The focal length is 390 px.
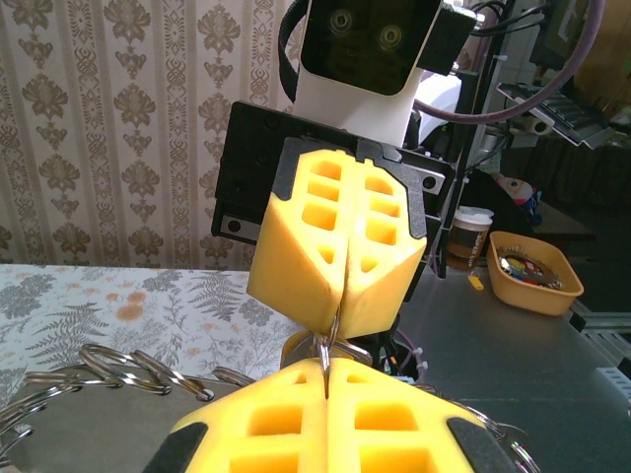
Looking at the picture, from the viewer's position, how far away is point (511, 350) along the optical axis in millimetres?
658

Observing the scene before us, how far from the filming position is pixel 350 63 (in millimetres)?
146

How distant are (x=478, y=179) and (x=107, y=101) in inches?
42.21

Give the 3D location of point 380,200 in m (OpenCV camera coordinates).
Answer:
(0.020, -0.012, 0.127)

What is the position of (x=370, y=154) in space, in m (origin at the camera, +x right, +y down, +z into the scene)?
(0.020, -0.032, 0.148)

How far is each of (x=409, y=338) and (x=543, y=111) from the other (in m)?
0.45

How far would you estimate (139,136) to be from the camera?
687 millimetres

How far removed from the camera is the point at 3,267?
0.69m

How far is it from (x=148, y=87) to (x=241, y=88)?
0.16 meters

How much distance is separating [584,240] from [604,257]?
1.91m

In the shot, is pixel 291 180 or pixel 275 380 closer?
pixel 275 380

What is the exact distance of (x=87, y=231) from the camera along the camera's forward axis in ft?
2.49

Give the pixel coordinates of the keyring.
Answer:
(326, 351)

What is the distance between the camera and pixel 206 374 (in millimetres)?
533

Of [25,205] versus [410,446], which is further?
[25,205]

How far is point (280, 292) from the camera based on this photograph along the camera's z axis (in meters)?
0.11

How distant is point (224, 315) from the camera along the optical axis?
64.8 cm
